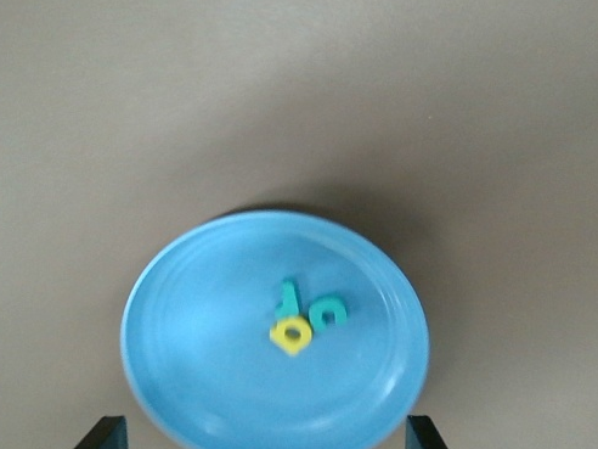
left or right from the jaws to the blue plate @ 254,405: left
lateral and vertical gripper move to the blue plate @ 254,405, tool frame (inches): left by 1 / down by 3
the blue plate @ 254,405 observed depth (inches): 13
